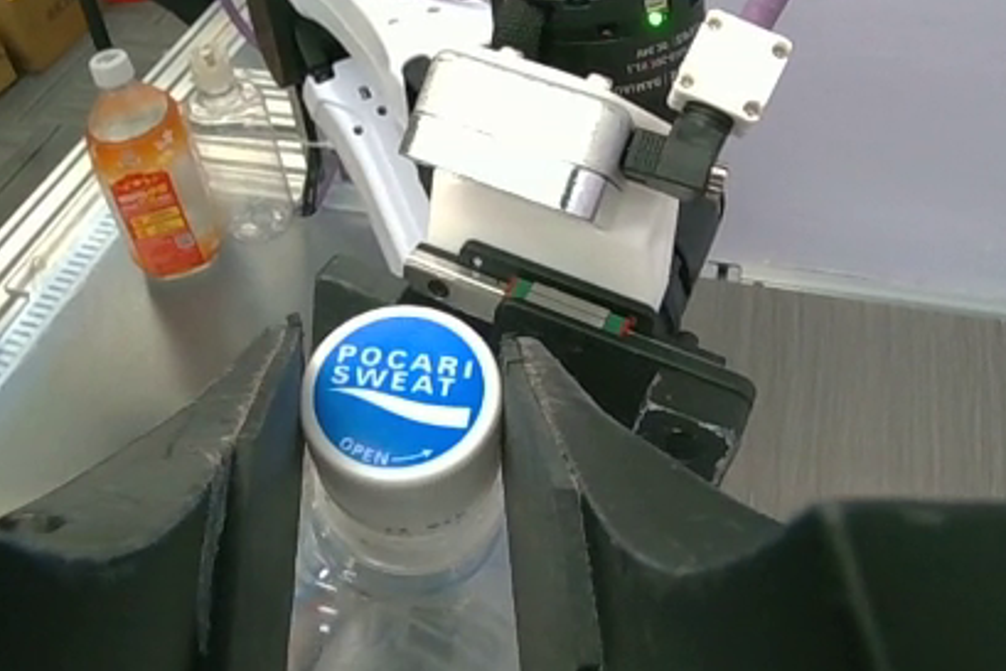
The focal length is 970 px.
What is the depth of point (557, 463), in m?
0.095
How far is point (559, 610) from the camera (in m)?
0.090
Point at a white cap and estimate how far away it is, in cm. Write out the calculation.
Position in the image: (404, 379)
Opposite edges: (402, 306), (402, 532)
Size in the image = 532 - 306 = 226 px
Real size ≈ 3.1 cm
Depth = focal length * real size / size in the image = 970 * 3.1 / 226 = 13.3 cm
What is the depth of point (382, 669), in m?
0.156
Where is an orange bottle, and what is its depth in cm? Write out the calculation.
Position in the image: (141, 151)
Opposite edges: (109, 49), (180, 274)
Size in the image = sqrt((180 - 109)^2 + (274 - 49)^2) = 236 px
Real size ≈ 19.8 cm
Depth = focal length * real size / size in the image = 970 * 19.8 / 236 = 81.4 cm
